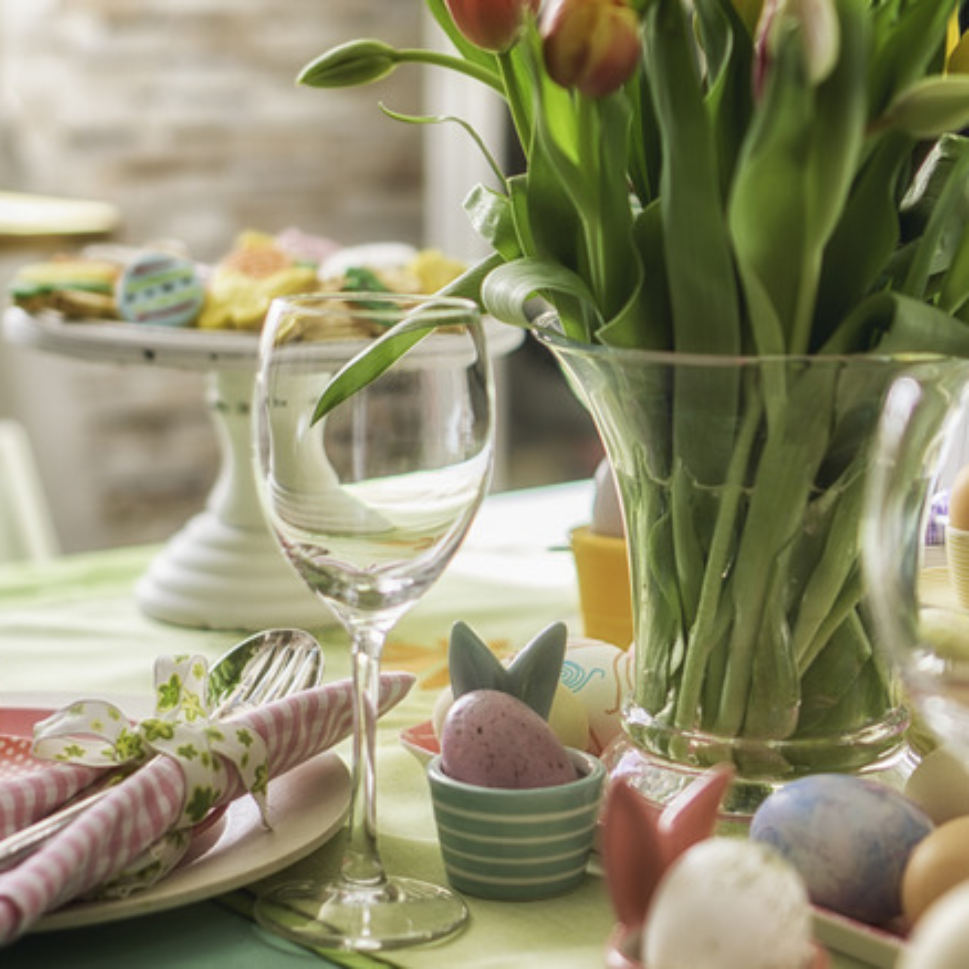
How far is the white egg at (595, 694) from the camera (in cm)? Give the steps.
Edge pixels: (612, 645), (588, 751)
Physical span ~ 4.3 cm
Span in the image = sqrt((612 - 588)**2 + (751 - 645)**2) = 109 px
Focal length ~ 1930 px
Depth = focal length * physical span / span in the image = 1930 * 4.3 / 109 = 76.1 cm
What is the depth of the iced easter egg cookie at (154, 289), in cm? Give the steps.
Edge pixels: (114, 289), (206, 289)
Physical span ~ 5.5 cm
Span in the image = 206 - 114 = 92 px
Depth = focal length * physical span / span in the image = 1930 * 5.5 / 92 = 115.4 cm
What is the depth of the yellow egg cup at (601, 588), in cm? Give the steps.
Edge pixels: (588, 525), (604, 643)
Physical span ~ 5.6 cm
Span in the image = sqrt((604 - 588)**2 + (643 - 525)**2) = 119 px
Depth = focal length * physical span / span in the image = 1930 * 5.6 / 119 = 90.8 cm
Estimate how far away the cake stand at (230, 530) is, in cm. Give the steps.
Edge pixels: (4, 312), (332, 623)
Physical span ~ 25.4 cm
Span in the image = sqrt((332 - 4)**2 + (623 - 312)**2) = 452 px
Depth = focal length * physical span / span in the image = 1930 * 25.4 / 452 = 108.5 cm
